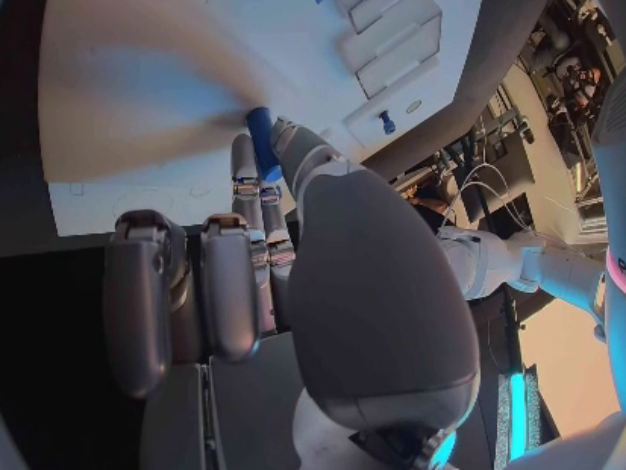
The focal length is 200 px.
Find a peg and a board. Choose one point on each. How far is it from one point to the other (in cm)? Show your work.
Peg: pixel (262, 137), depth ≈ 12.1 cm
Board: pixel (152, 46), depth ≈ 6.6 cm
Offset in the image plane ≈ 5.1 cm
Depth offset = 12.1 − 6.6 = 5.5 cm
Straight-line distance = √(offset in the image plane² + depth offset²) = √(5.1² + 5.5²) = 7.5 cm
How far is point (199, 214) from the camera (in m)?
0.242
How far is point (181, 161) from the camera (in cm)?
14.5
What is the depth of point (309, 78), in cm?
13.5
